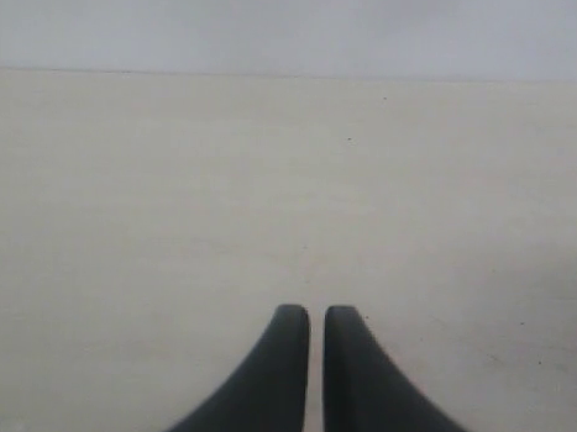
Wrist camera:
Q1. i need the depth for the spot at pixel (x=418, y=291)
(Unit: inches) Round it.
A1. 16

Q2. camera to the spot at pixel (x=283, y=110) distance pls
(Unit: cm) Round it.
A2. 60

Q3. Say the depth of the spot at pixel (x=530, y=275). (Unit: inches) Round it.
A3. 16

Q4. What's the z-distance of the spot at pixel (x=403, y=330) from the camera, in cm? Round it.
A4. 37

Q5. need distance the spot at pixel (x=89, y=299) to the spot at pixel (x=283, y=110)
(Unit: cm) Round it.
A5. 29

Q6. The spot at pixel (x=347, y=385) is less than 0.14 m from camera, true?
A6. Yes

